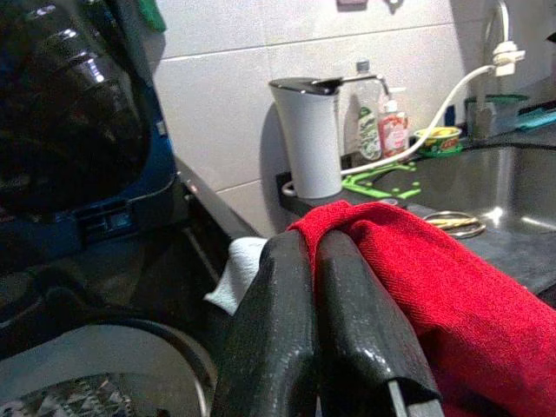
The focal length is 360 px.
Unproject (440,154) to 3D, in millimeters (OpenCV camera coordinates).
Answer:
(415, -145, 899)

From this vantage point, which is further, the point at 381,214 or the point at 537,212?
the point at 537,212

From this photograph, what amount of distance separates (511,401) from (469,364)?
0.013 meters

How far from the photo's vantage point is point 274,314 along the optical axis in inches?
2.37

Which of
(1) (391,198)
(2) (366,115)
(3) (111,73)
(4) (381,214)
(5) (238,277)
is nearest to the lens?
(4) (381,214)

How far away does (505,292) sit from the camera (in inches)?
3.51

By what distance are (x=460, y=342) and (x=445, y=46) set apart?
42.56 inches

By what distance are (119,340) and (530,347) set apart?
496 mm

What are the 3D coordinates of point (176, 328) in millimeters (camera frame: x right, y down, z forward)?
(-129, 148, 442)

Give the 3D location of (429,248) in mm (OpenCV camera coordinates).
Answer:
(43, 11, 101)

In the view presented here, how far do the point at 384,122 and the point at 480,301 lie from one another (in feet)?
2.754

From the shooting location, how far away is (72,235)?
363 mm

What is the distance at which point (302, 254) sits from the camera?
0.262ft

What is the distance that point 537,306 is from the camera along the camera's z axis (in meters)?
0.088

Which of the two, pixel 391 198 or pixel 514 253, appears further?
pixel 391 198

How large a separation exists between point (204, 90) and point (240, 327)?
2.386ft

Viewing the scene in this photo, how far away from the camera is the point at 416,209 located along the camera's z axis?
623mm

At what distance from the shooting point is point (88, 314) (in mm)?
423

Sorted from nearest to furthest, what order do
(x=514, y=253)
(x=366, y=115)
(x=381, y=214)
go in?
(x=381, y=214) → (x=514, y=253) → (x=366, y=115)

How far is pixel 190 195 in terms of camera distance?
0.396 m

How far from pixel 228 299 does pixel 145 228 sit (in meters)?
0.176

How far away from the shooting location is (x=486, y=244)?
493mm

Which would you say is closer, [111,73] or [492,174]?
[111,73]
